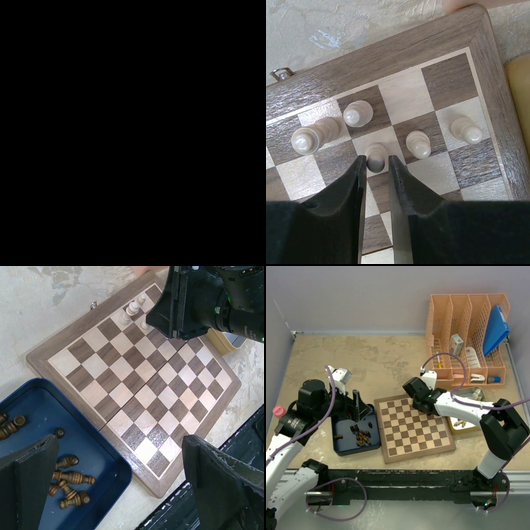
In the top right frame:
I need the distance from the fingertips to the pale pawn at (375, 153). Use millimeters. A rough figure will do. Number only.
=> 6
